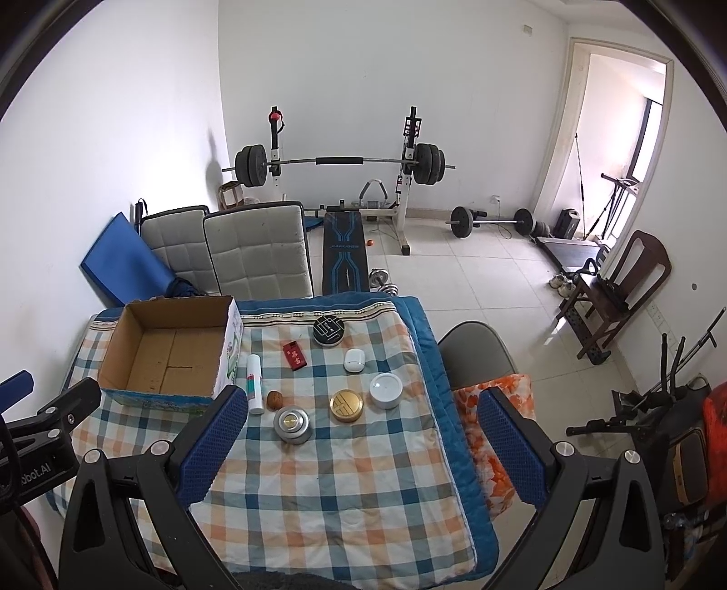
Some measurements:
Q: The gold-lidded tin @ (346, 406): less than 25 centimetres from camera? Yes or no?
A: No.
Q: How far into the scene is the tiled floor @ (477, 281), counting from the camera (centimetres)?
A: 192
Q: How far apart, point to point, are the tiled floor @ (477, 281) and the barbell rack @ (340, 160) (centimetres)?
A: 130
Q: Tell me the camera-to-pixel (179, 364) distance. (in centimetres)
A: 57
